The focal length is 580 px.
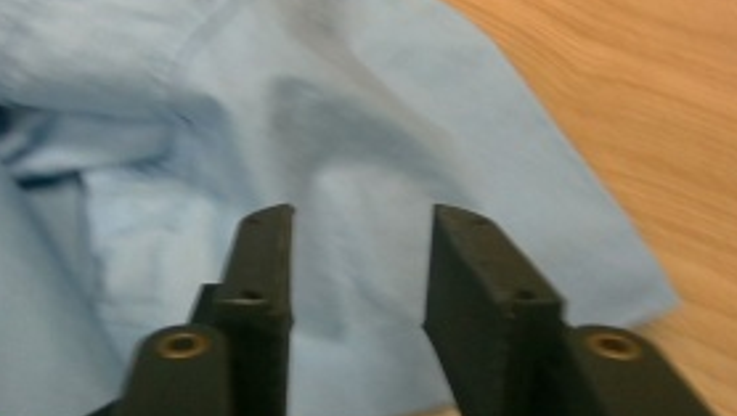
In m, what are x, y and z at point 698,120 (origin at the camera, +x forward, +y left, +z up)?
(0.190, -0.102, 0.027)

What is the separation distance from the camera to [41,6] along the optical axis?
0.137 meters

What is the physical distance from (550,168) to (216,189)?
9.3 centimetres

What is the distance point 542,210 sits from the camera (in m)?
0.157

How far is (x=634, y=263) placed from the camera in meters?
0.155

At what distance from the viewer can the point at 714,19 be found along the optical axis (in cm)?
20.8

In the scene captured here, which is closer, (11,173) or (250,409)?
(250,409)

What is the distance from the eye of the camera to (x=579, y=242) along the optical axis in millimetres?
153

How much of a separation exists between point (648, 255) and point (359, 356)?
8.2 cm

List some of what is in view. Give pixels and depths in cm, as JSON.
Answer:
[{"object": "sleeve", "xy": [388, 162], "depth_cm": 15.2}]

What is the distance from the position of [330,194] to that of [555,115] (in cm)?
8.5

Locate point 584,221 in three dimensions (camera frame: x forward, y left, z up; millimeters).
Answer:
(157, -56, -4)

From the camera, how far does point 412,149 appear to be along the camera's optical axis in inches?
6.01

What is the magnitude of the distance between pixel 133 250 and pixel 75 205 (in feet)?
0.088

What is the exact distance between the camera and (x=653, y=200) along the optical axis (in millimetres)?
177

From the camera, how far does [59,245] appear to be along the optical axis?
6.01 inches

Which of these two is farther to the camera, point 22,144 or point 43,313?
point 22,144

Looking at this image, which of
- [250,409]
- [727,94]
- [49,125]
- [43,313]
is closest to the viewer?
[250,409]
